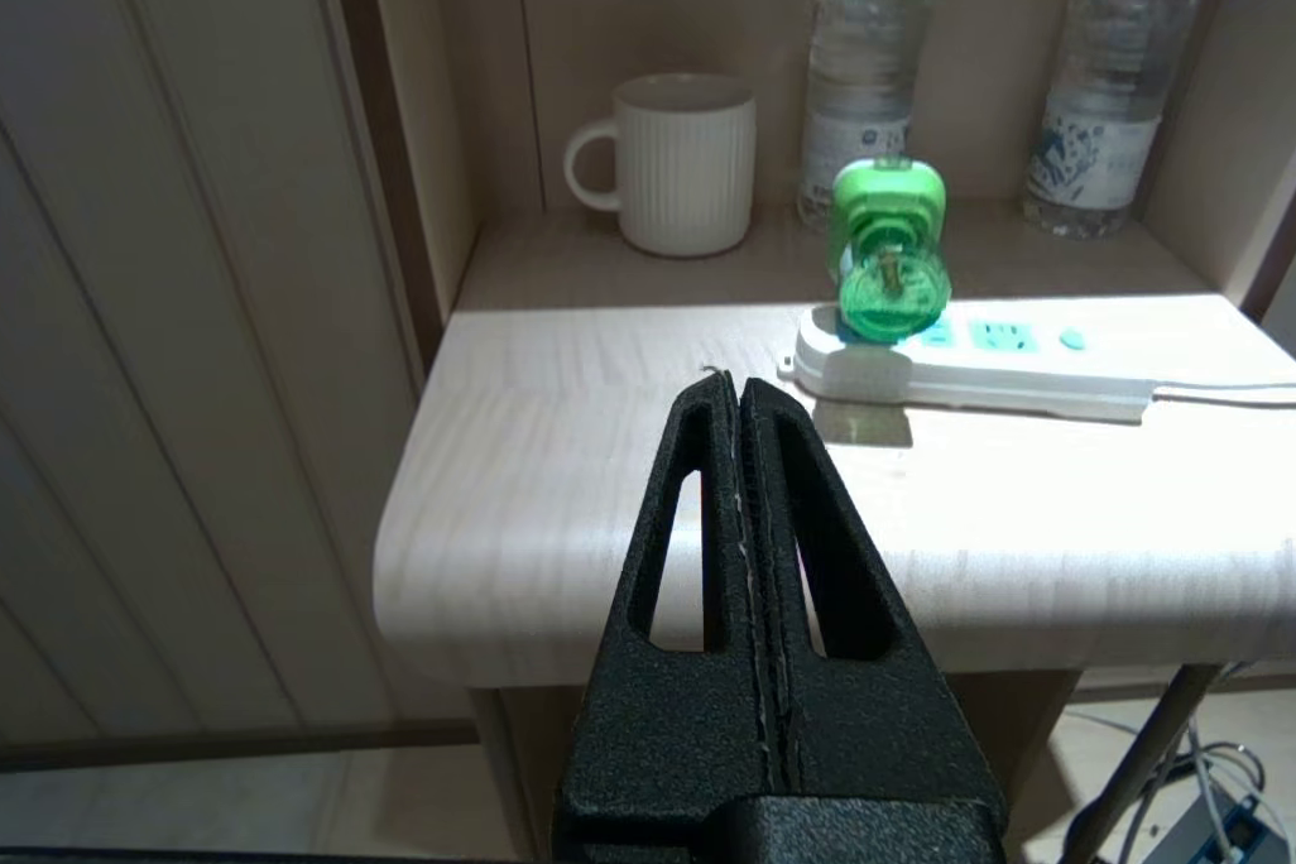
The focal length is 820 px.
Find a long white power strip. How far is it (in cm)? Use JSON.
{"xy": [1064, 358], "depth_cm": 38.9}
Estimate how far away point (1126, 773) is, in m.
0.579
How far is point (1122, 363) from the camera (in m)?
0.389
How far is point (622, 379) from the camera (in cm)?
43.3
